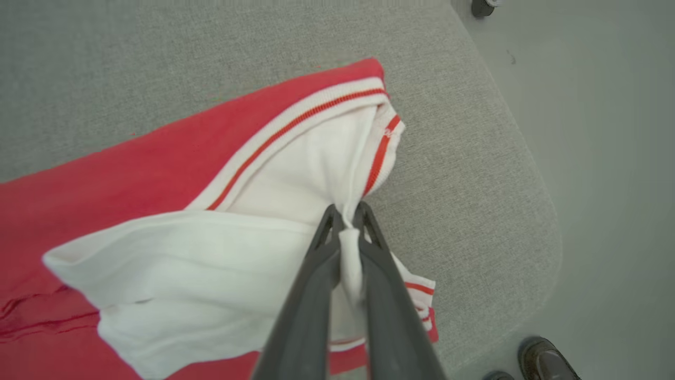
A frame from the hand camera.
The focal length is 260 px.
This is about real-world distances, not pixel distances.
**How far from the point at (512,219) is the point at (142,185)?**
25.2 cm

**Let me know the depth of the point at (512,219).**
19.2 cm

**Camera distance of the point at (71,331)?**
15.1 cm

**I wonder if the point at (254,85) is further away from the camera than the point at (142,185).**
Yes

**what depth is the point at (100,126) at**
16.3 cm

